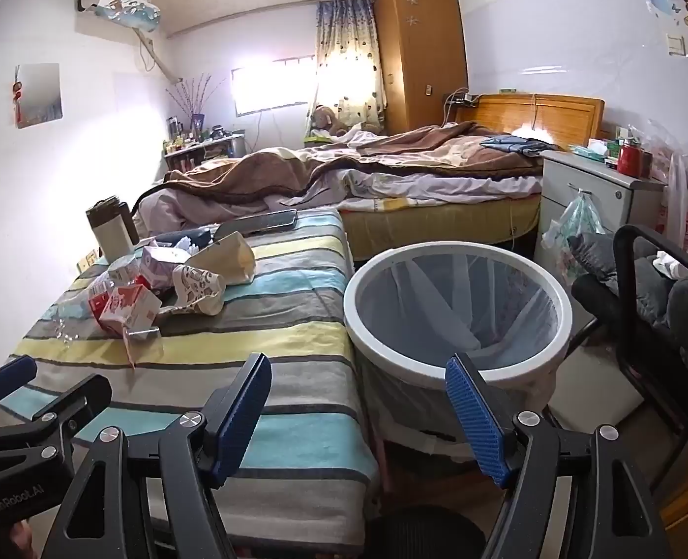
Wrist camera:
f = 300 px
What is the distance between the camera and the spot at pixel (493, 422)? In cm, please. In this image, the depth of the spot at pixel (493, 422) is roughly 6.9 cm.
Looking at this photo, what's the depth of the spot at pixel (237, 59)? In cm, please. The spot at pixel (237, 59) has a depth from the camera of 228.1 cm.
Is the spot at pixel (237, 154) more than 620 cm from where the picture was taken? Nope.
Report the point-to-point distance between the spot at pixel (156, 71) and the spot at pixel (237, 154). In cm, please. The distance of the spot at pixel (156, 71) from the spot at pixel (237, 154) is about 126.6 cm.
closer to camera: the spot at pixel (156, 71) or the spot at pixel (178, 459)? Comparing the spot at pixel (156, 71) and the spot at pixel (178, 459), the smaller distance from the camera belongs to the spot at pixel (178, 459).
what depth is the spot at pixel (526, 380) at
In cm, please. Seen from the camera, the spot at pixel (526, 380) lies at a depth of 19.0 cm.
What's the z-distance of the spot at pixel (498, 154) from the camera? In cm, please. From the lens, the spot at pixel (498, 154) is about 100.6 cm away.
